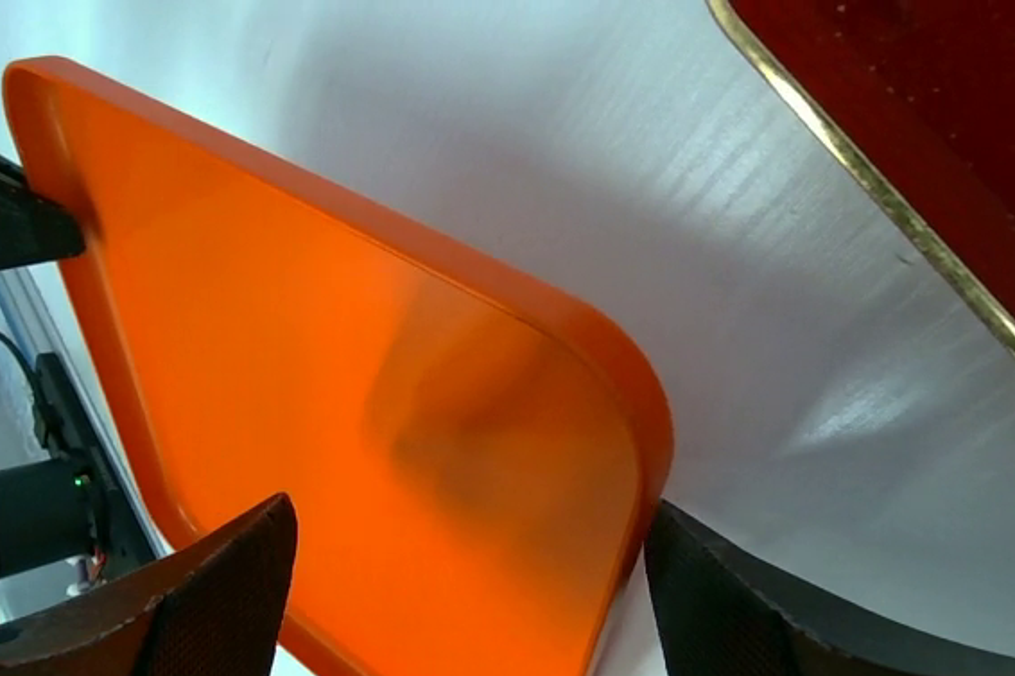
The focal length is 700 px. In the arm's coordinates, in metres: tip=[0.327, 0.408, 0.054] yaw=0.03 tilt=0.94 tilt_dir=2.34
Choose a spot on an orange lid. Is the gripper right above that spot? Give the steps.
Orange lid: pixel (461, 425)
Where the gripper would land: (489, 506)
Gap right in the image ~ -0.002 m
Gap up in the image ~ 0.018 m
Image right, in the arm's axes = (cos(yaw), sin(yaw)) = (cos(0.03), sin(0.03)) = (1.000, 0.030)
Image up, in the arm's axes = (-sin(yaw), cos(yaw)) = (-0.030, 1.000)
Move = gap right * image right + gap up * image up = -0.002 * (1.000, 0.030) + 0.018 * (-0.030, 1.000) = (-0.003, 0.018) m
New position = tip + move = (0.327, 0.408) + (-0.003, 0.018) = (0.324, 0.426) m
Distance to move = sqrt((-0.003)**2 + 0.018**2) = 0.018 m
Lined up (within 0.02 m)? 0.018 < 0.02, so yes
